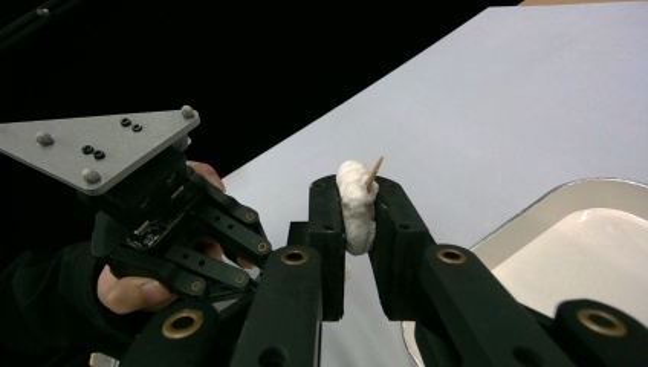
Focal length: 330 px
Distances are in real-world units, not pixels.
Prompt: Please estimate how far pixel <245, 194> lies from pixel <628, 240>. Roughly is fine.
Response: 36 centimeters

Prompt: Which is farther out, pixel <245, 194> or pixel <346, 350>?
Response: Pixel <245, 194>

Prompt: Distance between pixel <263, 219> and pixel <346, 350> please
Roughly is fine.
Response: 18 centimeters

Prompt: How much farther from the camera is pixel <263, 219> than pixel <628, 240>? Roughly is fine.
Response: 18 centimeters

